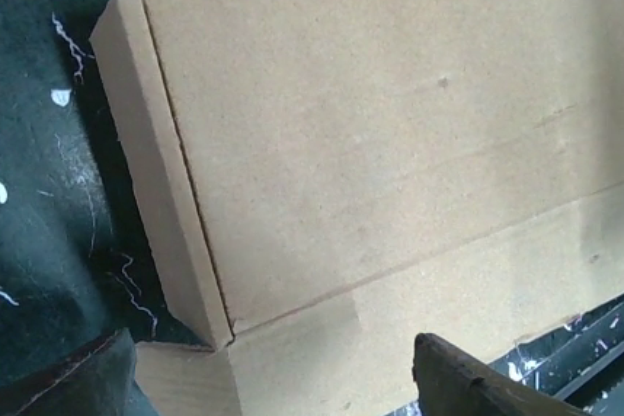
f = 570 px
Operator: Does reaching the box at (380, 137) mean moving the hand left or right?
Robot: Right.
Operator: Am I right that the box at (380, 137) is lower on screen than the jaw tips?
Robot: Nope.
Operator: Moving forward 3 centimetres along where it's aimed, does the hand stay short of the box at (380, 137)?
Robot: Yep.
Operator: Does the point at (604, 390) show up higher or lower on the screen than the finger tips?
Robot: Lower.
